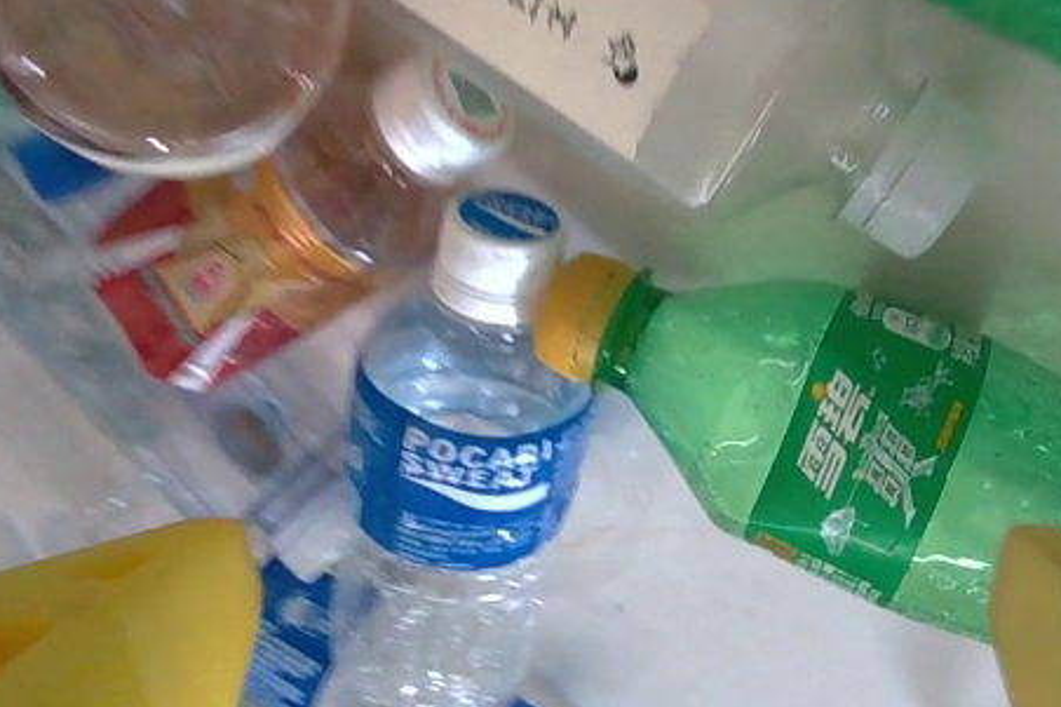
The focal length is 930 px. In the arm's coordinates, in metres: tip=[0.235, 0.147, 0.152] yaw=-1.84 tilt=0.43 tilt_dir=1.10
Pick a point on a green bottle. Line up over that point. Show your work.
Green bottle: pixel (872, 442)
Going straight down, the gripper lands at: (838, 235)
Offset right in the image ≈ 0.013 m
Offset up in the image ≈ -0.035 m
Image right, in the arm's axes = (cos(yaw), sin(yaw)) = (cos(-1.84), sin(-1.84)) = (-0.266, -0.964)
Image up, in the arm's axes = (-sin(yaw), cos(yaw)) = (0.964, -0.266)
Move = offset right · image right + offset up · image up = 0.013 · (-0.266, -0.964) + (-0.035) · (0.964, -0.266) = (-0.037, -0.003) m
Target = tip + move = (0.235, 0.147) + (-0.037, -0.003) = (0.198, 0.144) m
Length of the move = √((-0.037)² + (-0.003)²) = 0.037 m
Lined up already (within 0.02 m)? 0.037 ≥ 0.02, so no
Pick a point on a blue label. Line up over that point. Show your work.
Blue label: pixel (456, 501)
Going straight down, the gripper lands at: (838, 235)
Offset right in the image ≈ -0.081 m
Offset up in the image ≈ -0.075 m
Image right, in the arm's axes = (cos(yaw), sin(yaw)) = (cos(-1.84), sin(-1.84)) = (-0.266, -0.964)
Image up, in the arm's axes = (-sin(yaw), cos(yaw)) = (0.964, -0.266)
Move = offset right · image right + offset up · image up = -0.081 · (-0.266, -0.964) + (-0.075) · (0.964, -0.266) = (-0.051, 0.098) m
Target = tip + move = (0.235, 0.147) + (-0.051, 0.098) = (0.184, 0.245) m
Length of the move = √((-0.051)² + 0.098²) = 0.110 m
Lined up already (within 0.02 m)? 0.110 ≥ 0.02, so no
